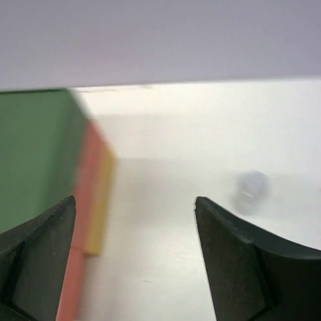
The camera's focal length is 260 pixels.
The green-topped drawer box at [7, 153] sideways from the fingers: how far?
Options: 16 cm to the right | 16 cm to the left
16 cm to the left
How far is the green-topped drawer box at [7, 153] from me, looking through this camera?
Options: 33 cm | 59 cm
33 cm
